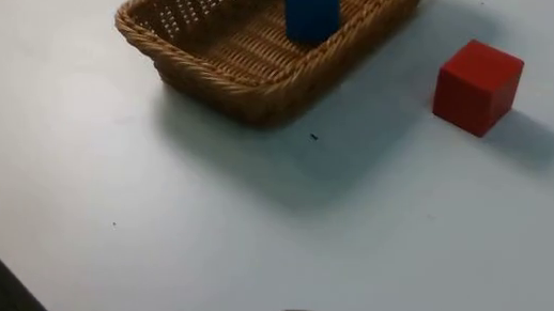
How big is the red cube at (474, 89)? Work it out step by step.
Actual size ≈ 6.8 cm
Opposite edges: (459, 126), (493, 48)
Size in the image = √((493 − 459)² + (126 − 48)²) = 85 px
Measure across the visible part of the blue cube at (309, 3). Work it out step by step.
Actual size ≈ 5.0 cm
Opposite edges: (285, 3), (339, 3)
Size in the image = 339 − 285 = 54 px
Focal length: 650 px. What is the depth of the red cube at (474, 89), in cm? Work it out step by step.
Depth = focal length × actual size ÷ size in the image = 650 × 6.8 ÷ 85 = 52.0 cm
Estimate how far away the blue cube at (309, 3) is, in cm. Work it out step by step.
Depth = focal length × actual size ÷ size in the image = 650 × 5.0 ÷ 54 = 60.2 cm
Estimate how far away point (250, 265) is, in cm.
47.4
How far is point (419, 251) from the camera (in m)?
0.47
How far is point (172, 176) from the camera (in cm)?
53.7
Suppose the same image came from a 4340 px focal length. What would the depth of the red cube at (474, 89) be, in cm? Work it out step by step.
Depth = focal length × actual size ÷ size in the image = 4340 × 6.8 ÷ 85 = 347.2 cm
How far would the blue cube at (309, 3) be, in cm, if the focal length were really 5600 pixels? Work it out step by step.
Depth = focal length × actual size ÷ size in the image = 5600 × 5.0 ÷ 54 = 518.5 cm
